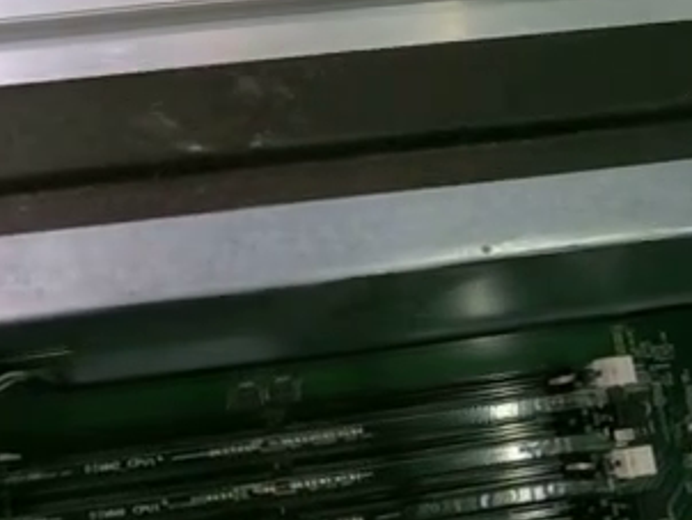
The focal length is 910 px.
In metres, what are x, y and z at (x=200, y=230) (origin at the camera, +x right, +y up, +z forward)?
(-0.011, 0.002, 0.071)

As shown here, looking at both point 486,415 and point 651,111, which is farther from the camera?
point 486,415

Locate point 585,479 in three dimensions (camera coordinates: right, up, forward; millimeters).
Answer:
(56, -52, 222)

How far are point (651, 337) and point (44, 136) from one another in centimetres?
20.0

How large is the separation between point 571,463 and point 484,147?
16.4 centimetres

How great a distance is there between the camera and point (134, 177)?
0.070m

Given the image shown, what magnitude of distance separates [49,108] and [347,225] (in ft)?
0.083

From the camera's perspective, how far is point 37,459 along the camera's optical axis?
0.204 meters

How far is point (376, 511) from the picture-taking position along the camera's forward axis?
215 mm

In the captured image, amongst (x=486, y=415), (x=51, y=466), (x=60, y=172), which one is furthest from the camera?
(x=486, y=415)

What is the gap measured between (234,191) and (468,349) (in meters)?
0.161

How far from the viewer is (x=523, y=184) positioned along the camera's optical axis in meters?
0.076

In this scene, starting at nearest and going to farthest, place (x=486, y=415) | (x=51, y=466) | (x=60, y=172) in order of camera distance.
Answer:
(x=60, y=172) < (x=51, y=466) < (x=486, y=415)

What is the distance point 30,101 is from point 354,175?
0.086 feet

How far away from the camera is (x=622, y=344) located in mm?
238

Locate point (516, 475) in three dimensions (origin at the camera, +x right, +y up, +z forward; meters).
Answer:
(0.040, -0.052, 0.223)

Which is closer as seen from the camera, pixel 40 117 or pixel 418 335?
pixel 40 117

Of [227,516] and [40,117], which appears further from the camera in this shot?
[227,516]

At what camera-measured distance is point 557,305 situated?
0.710 ft

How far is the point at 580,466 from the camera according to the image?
0.730 feet

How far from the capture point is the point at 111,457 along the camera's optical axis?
0.681ft

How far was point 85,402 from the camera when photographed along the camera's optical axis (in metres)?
0.210
